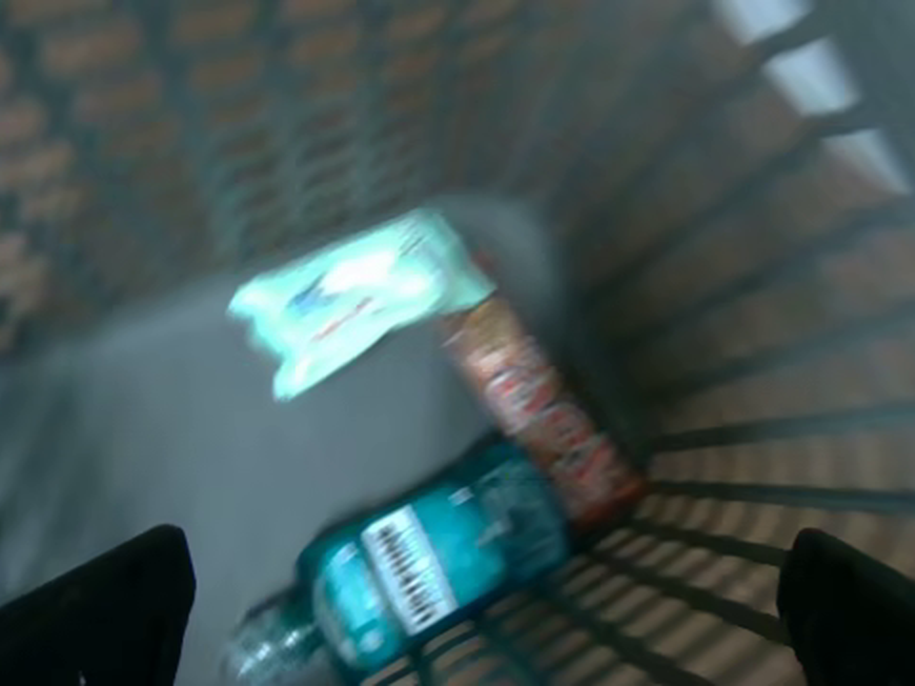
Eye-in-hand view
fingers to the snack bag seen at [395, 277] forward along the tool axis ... 260 mm.
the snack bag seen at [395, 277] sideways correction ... 50 mm left.
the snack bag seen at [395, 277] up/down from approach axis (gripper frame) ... 48 mm down.
